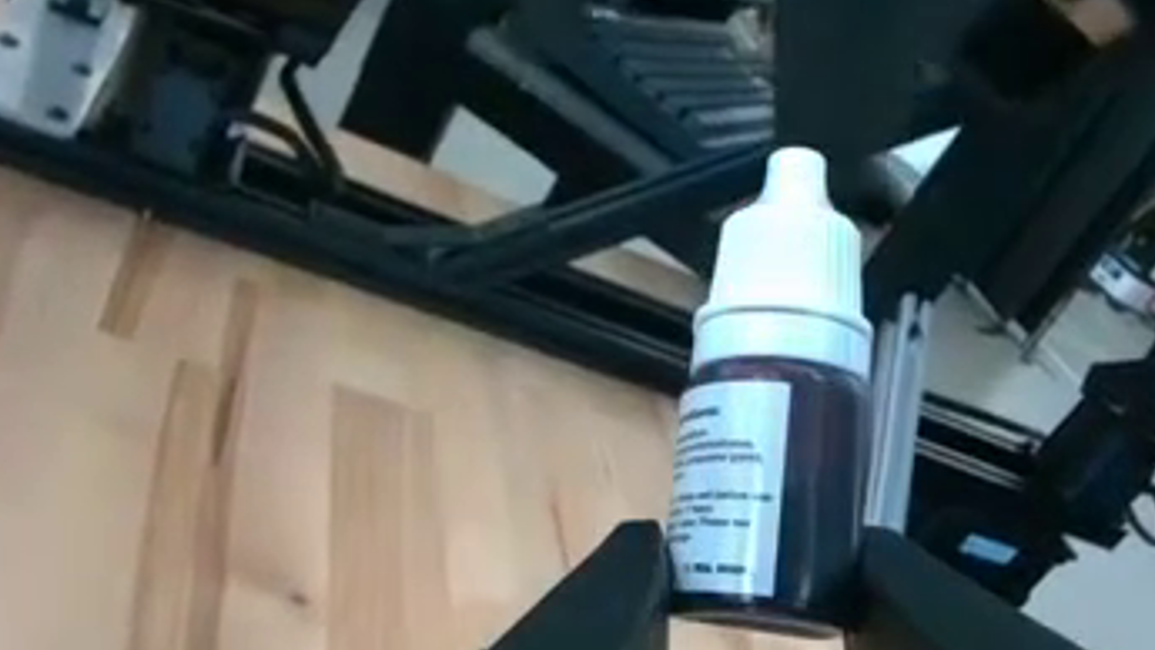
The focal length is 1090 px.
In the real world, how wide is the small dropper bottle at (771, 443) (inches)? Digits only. 0.7
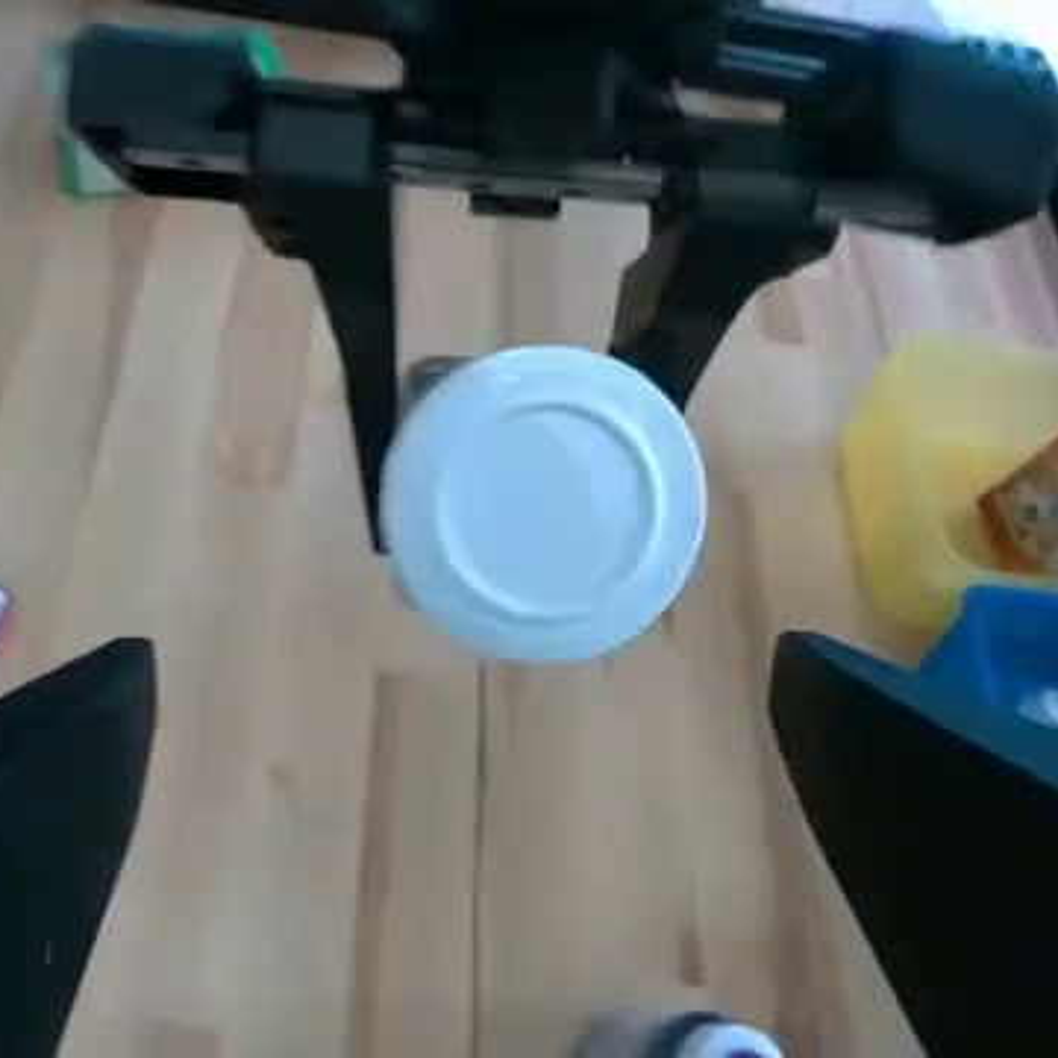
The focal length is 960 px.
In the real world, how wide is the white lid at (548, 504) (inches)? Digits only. 1.7
